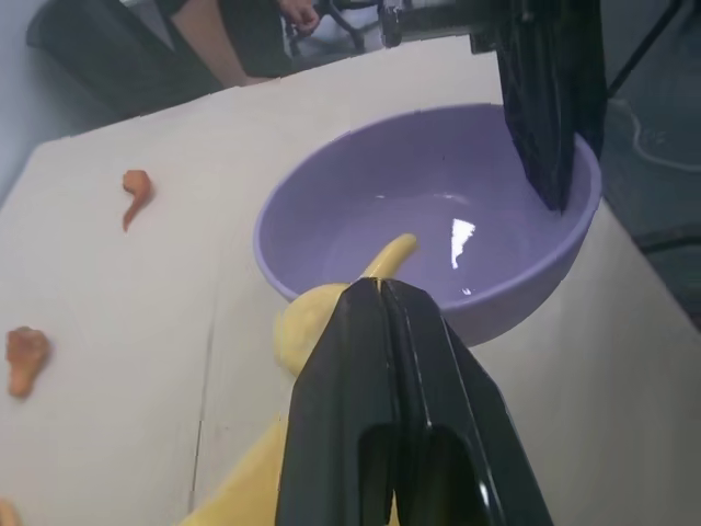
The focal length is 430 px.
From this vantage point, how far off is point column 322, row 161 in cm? approximately 22.4 cm
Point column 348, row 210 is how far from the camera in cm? approximately 22.9 cm
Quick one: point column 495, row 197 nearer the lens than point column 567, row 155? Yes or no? no
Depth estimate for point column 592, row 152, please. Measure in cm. approximately 15.5 cm
